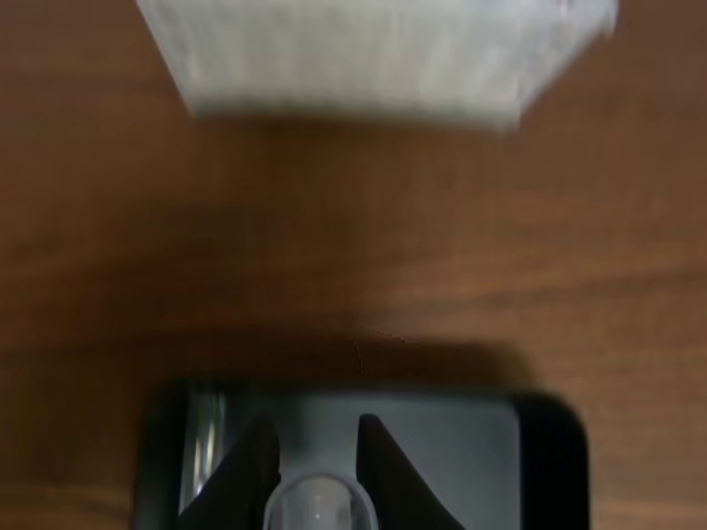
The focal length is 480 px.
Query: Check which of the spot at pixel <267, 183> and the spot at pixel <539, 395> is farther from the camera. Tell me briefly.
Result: That would be the spot at pixel <267, 183>.
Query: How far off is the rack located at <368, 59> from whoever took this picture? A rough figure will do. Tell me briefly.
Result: I'd estimate 9 inches.
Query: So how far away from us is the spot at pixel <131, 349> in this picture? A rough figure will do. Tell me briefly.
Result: I'd say 9 inches.
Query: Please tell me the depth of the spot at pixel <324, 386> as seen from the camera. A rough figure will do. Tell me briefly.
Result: Its depth is about 9 inches.
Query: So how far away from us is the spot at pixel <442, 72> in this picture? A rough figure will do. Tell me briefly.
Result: The depth is 9 inches.
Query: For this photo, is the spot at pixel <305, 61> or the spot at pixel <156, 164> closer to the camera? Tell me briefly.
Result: It looks like the spot at pixel <305, 61> is nearer.
